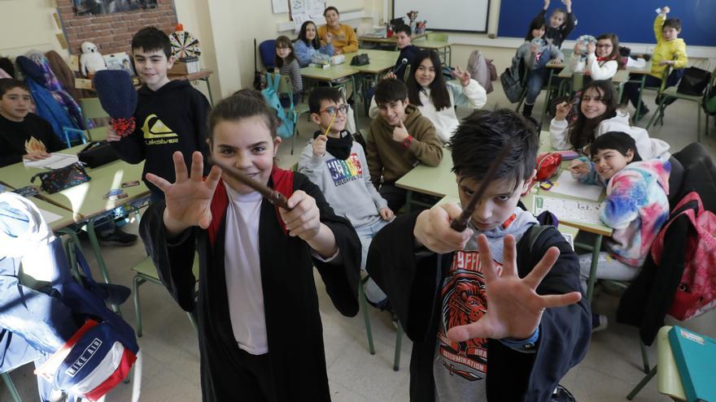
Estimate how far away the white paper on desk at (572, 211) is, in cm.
202.7
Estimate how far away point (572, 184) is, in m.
2.22
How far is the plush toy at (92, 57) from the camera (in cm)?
452.7
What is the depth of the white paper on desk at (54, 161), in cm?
260.7
